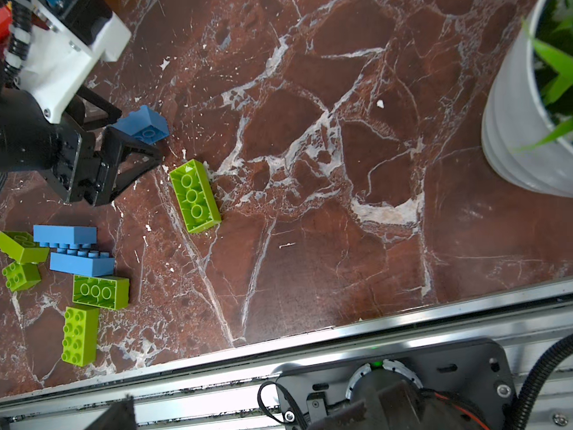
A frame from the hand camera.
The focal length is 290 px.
1. In terms of the image's left and right, which way does the green brick at column 200, row 211 go to reach the studded blue brick at column 92, row 267? Format: JSON
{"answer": "left"}
2. Seen from the wrist camera, is moving the green brick at column 200, row 211 toward the lime brick at column 14, row 243 a move to the right or to the left? Format: JSON
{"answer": "left"}
3. To line the gripper up with the blue lego at column 144, row 124 along the image's horizontal axis, should it move left or right? Format: JSON
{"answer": "left"}
